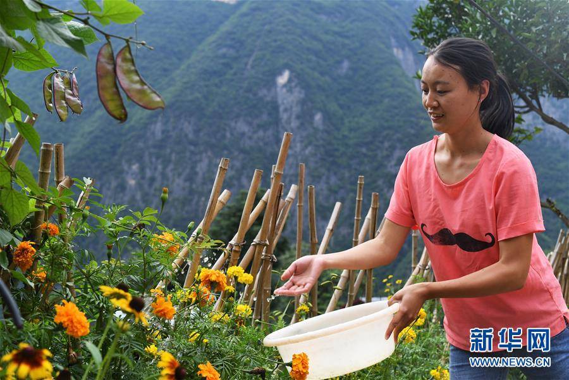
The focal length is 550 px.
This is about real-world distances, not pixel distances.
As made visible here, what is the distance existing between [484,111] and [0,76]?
3.16ft

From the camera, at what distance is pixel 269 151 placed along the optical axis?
35312 mm

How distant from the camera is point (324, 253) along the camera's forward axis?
7.77 feet

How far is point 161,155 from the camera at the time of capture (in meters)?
34.5

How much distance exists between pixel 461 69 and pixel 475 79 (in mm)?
44

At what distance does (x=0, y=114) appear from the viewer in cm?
72

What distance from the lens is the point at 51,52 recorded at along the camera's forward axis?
106 ft

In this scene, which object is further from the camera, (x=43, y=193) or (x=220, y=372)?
(x=220, y=372)

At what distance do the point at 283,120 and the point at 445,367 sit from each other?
36.2 metres

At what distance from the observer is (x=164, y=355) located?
667mm

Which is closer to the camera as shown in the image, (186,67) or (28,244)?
(28,244)

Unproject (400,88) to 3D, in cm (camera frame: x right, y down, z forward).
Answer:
(745, -651, 3512)

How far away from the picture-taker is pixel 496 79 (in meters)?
1.20

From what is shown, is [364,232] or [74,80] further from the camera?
[364,232]

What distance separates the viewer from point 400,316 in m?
1.02

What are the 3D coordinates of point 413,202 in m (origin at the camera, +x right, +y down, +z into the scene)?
(0.30, 0.03, 1.28)

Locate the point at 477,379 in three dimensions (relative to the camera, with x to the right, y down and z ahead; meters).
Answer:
(0.43, 0.42, 1.21)

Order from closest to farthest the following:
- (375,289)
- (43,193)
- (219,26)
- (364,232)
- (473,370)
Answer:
1. (43,193)
2. (473,370)
3. (364,232)
4. (375,289)
5. (219,26)

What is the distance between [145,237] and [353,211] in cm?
2804

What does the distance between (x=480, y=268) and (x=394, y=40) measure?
44087 millimetres

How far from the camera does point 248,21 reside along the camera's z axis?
135ft

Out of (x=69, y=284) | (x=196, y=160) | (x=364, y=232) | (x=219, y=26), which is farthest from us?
(x=219, y=26)

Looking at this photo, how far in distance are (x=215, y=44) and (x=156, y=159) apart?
33.1 feet
